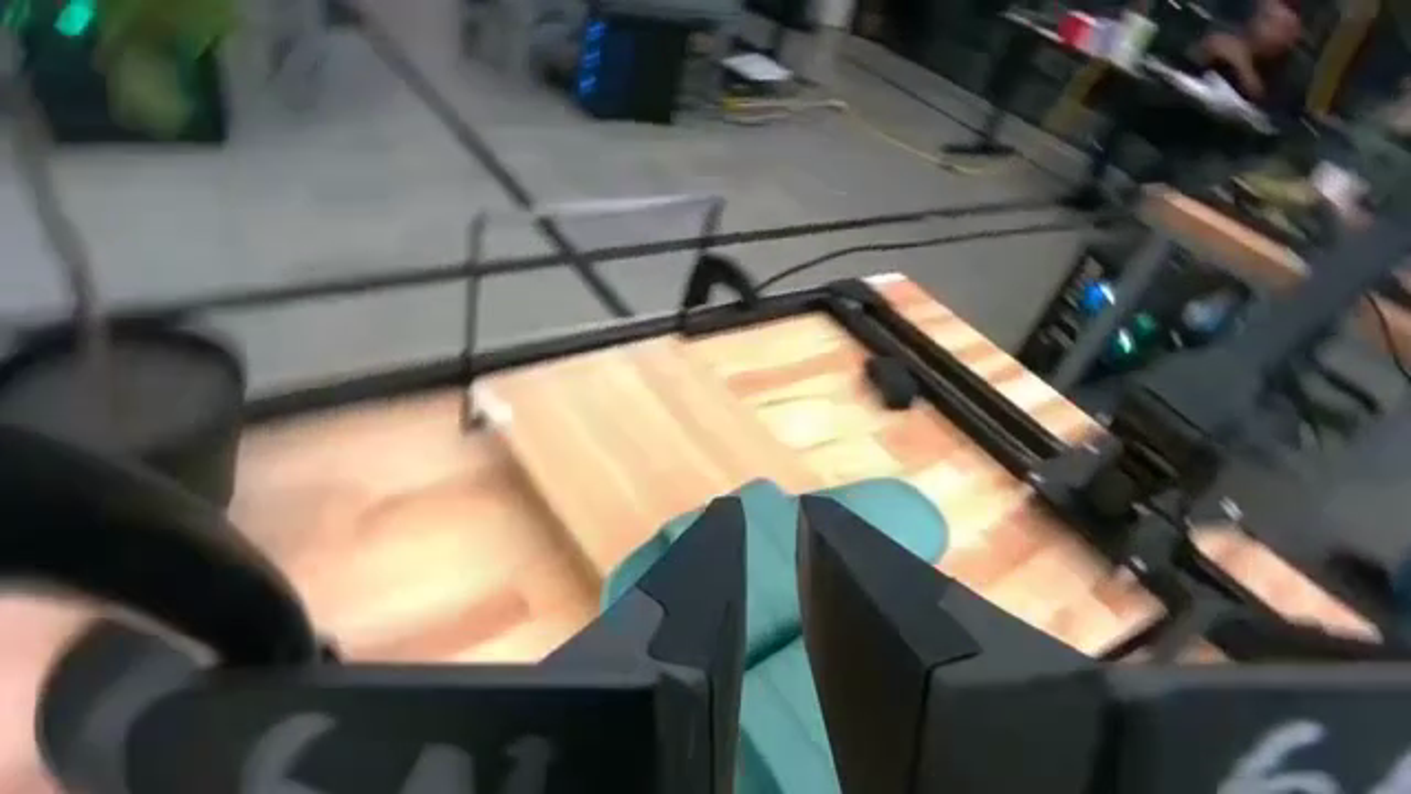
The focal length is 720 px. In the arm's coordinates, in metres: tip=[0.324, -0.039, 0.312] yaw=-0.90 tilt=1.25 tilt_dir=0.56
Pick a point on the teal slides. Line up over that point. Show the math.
Teal slides: at (902, 514)
Where the gripper would land: below the picture
Error right in the picture ≈ 0.207 m
Error up in the picture ≈ 0.266 m
Picture right, in the arm's axes = (cos(yaw), sin(yaw)) = (cos(-0.90), sin(-0.90)) = (0.622, -0.783)
Picture up, in the arm's axes = (-sin(yaw), cos(yaw)) = (0.783, 0.622)
Move = error right · picture right + error up · picture up = 0.207 · (0.622, -0.783) + 0.266 · (0.783, 0.622) = (0.337, 0.003) m
New position = tip + move = (0.324, -0.039) + (0.337, 0.003) = (0.661, -0.036) m
Distance to move = √(0.337² + 0.003²) = 0.337 m
Lined up before the move (within 0.02 m)? 0.337 ≥ 0.02, so no
